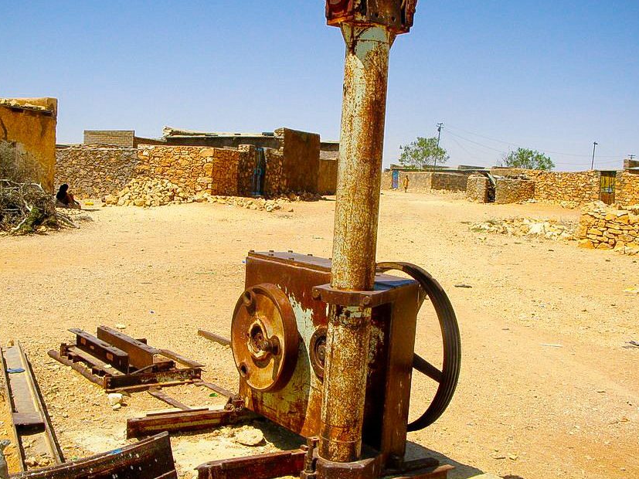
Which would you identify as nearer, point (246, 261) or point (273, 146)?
point (246, 261)

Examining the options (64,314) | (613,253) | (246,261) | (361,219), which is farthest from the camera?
(613,253)

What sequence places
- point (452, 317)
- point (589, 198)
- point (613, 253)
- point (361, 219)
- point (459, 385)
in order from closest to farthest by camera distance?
point (361, 219) → point (452, 317) → point (459, 385) → point (613, 253) → point (589, 198)

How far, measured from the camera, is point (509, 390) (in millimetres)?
5814

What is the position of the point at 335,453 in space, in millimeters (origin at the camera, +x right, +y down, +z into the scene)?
(72, 954, 2989)

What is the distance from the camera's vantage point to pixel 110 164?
22743 mm

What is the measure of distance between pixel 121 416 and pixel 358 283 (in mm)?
2273

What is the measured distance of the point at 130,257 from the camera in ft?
36.1

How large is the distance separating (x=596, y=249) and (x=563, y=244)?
0.72 m

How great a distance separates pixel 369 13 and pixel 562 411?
152 inches

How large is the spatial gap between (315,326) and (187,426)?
45.4 inches

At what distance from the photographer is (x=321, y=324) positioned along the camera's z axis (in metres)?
3.43

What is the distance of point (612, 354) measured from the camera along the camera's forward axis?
23.7 ft

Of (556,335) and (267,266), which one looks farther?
(556,335)

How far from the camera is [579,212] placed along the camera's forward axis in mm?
25899

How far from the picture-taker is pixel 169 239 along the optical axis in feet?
44.7

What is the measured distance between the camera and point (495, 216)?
865 inches

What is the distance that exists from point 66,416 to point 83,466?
5.11 ft

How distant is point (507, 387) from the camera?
5892 mm

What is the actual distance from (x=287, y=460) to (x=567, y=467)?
6.85 ft

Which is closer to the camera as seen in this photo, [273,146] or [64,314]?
[64,314]

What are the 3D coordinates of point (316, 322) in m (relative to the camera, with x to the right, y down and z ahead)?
(-0.02, 0.43, 3.47)

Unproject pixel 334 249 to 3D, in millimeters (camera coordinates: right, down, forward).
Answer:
(68, 46, 2971)
